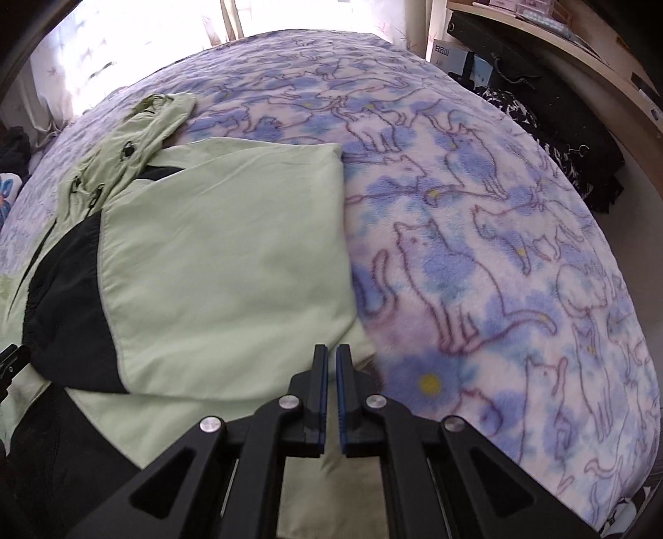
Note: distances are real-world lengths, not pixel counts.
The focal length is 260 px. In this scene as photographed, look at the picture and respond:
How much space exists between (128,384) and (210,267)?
102 mm

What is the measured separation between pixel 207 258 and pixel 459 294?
173 millimetres

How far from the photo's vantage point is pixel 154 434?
10.2 cm

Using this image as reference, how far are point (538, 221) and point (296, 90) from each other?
0.362 metres

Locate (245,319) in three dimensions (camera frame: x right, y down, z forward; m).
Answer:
(-0.051, 0.020, 0.142)

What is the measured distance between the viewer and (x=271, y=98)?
0.282 metres

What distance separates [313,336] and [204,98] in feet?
1.464

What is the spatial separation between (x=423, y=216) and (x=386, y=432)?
16.3 cm

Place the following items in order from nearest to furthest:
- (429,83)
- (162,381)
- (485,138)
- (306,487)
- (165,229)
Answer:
(306,487) < (162,381) < (165,229) < (485,138) < (429,83)

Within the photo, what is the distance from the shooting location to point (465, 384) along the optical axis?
0.125 m

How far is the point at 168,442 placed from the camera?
10.0cm

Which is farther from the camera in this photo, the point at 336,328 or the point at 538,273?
the point at 538,273

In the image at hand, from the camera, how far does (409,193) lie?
0.194 meters

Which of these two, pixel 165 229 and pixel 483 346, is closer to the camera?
pixel 483 346

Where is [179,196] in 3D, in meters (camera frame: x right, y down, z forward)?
(-0.142, -0.083, 0.195)

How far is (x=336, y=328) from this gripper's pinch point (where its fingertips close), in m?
0.015

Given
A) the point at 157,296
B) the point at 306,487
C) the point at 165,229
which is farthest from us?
the point at 165,229

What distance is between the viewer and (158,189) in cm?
19.9

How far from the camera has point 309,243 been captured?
155 mm

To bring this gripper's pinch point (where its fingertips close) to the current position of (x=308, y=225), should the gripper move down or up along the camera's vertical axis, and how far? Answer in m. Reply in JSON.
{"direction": "up", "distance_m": 0.075}

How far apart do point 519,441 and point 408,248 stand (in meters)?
0.151

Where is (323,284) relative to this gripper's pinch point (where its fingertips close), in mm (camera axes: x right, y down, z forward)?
(-6, -37, 15)

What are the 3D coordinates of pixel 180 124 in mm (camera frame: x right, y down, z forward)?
(-212, -225, 254)

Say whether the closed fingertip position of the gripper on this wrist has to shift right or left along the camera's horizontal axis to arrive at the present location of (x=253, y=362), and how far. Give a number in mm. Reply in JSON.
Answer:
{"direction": "left", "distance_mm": 43}

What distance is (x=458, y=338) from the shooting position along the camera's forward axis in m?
0.138

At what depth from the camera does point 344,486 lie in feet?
0.303

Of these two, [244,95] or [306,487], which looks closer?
[306,487]
